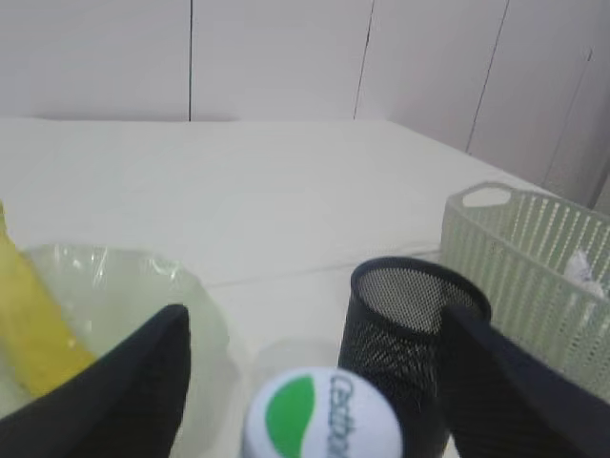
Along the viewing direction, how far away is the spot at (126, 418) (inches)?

3in

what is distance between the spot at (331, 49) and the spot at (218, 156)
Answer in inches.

15in

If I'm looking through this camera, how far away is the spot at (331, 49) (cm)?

97cm

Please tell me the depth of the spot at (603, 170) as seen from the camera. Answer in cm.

162cm

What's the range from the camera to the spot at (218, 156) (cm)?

75cm

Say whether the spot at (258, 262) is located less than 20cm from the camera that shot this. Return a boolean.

false

